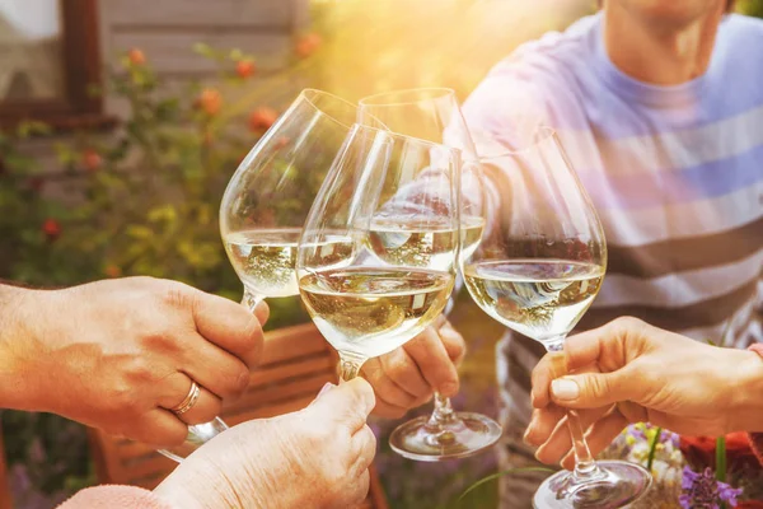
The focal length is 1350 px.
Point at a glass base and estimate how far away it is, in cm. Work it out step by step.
Position in the image: (445, 438)
Opposite edges: (389, 444), (501, 430)
Apparent span = √((501 − 389)² + (444 − 430)²) = 113 px
Real span ≈ 7.5 cm
Depth = focal length × real span / apparent span = 1350 × 7.5 / 113 = 89.6 cm
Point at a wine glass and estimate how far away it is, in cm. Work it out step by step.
Position in the image: (547, 292)
Opposite edges: (516, 143), (593, 505)
Apparent span = √((593 − 516)² + (505 − 143)²) = 370 px
Real span ≈ 21.6 cm
Depth = focal length × real span / apparent span = 1350 × 21.6 / 370 = 78.8 cm
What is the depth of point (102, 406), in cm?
81.5
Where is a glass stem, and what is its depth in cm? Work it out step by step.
Position in the image: (572, 418)
Opposite edges: (553, 340), (588, 477)
Apparent span = √((588 − 553)² + (477 − 340)²) = 141 px
Real span ≈ 8.3 cm
Depth = focal length × real span / apparent span = 1350 × 8.3 / 141 = 79.5 cm
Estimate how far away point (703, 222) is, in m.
1.167
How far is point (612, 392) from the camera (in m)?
0.795
